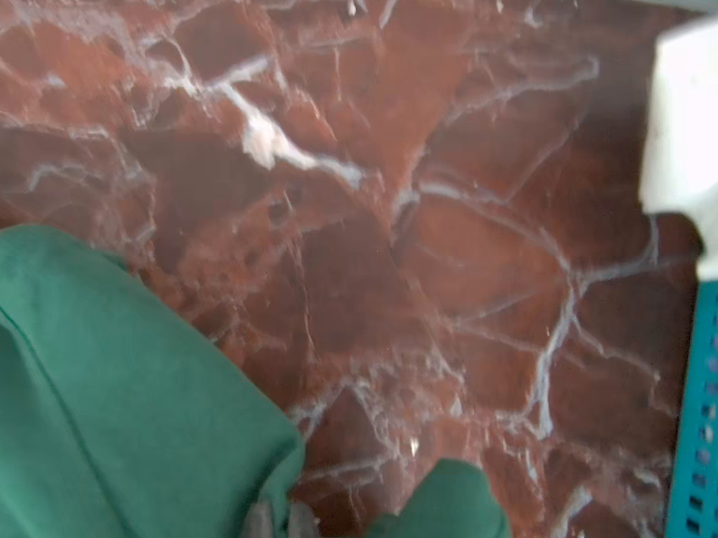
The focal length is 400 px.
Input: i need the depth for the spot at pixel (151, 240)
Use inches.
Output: 7.2
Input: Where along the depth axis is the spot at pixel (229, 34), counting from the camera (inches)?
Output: 7.9
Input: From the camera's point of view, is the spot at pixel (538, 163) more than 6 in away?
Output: yes
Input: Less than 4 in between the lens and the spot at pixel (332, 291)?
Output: no
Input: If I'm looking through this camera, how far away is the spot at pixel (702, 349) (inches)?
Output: 9.7
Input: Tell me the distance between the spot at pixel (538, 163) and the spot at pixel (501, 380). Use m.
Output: 0.111
